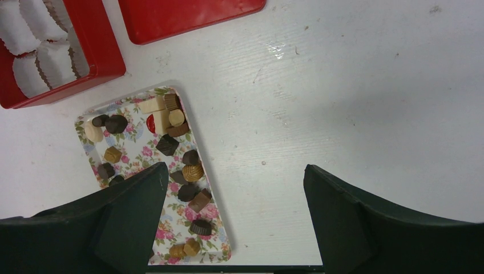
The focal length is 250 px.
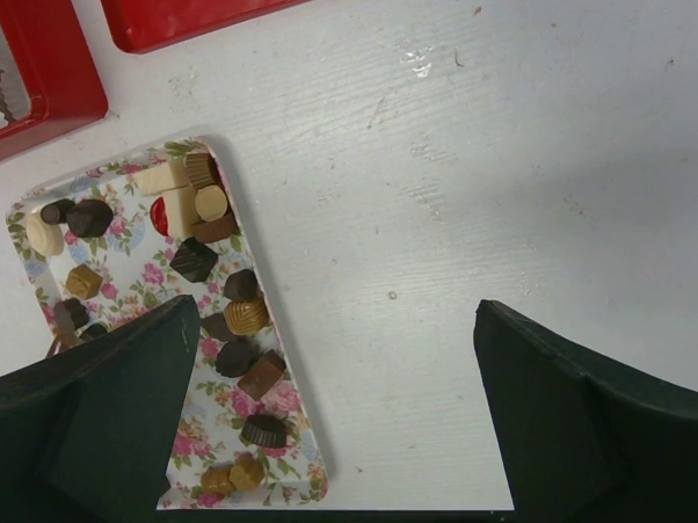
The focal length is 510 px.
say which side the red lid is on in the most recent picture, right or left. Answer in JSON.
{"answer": "left"}
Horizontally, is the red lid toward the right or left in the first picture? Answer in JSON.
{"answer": "left"}
